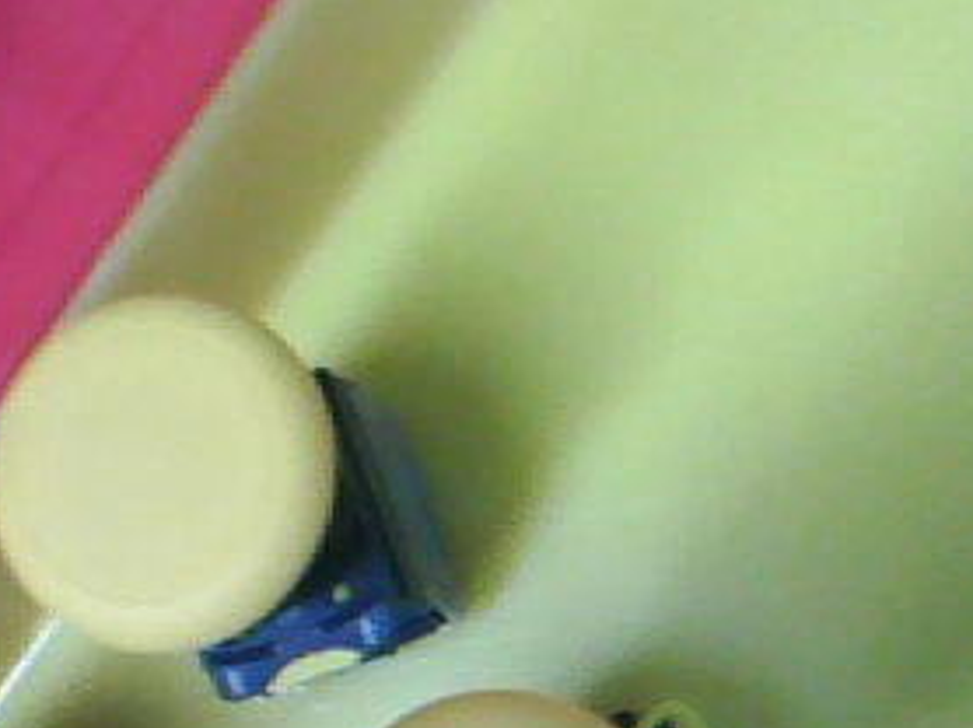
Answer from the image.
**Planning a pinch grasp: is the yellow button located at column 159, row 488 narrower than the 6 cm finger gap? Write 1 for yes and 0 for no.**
1

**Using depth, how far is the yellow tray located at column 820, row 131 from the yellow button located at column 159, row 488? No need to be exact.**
around 12 cm

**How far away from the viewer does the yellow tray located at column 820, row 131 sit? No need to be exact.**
around 24 cm

